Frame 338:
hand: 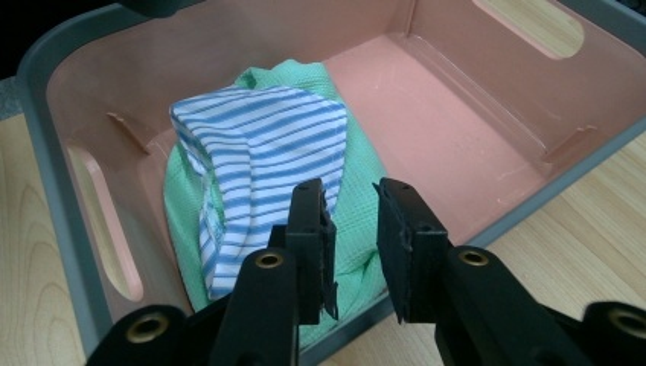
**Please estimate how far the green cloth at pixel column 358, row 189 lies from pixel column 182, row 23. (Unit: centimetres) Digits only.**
13.9

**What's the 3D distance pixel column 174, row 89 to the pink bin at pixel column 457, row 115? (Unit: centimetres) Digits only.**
19.7

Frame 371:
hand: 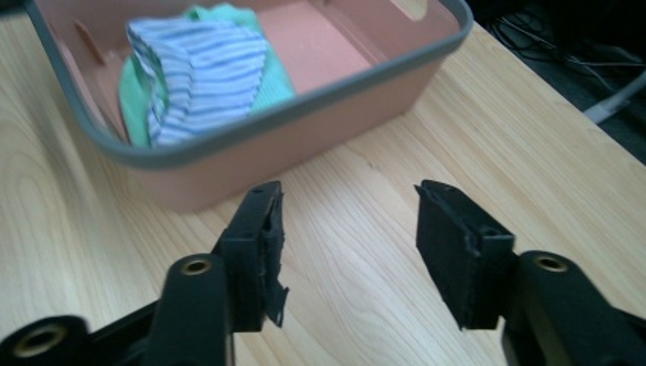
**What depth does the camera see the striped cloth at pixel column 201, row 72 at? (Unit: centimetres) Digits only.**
25.7

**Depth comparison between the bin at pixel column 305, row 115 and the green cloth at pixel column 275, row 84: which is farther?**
green cloth

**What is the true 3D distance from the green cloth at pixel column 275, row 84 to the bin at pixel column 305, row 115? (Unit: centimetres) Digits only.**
8.3

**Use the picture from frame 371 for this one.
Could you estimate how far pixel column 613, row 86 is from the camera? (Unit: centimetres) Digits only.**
139.8

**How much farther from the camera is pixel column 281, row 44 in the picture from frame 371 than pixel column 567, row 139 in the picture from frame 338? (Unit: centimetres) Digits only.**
11.7

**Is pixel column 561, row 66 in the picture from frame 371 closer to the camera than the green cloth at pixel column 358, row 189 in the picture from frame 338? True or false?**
false

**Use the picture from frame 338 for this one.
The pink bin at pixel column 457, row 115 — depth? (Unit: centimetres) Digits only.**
23.9

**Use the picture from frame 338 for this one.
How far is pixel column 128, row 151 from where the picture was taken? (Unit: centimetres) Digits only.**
21.2

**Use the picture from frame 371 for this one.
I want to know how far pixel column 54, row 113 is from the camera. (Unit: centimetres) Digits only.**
25.4

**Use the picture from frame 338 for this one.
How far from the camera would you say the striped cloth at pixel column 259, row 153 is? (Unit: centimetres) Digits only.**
19.8

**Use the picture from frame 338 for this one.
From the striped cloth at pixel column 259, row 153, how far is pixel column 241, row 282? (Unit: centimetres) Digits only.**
14.1

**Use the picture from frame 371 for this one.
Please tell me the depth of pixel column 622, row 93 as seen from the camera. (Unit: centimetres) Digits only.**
125.9

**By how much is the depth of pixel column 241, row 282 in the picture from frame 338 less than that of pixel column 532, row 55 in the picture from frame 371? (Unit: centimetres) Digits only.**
139.5

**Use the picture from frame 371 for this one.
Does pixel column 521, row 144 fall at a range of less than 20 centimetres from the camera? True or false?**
false

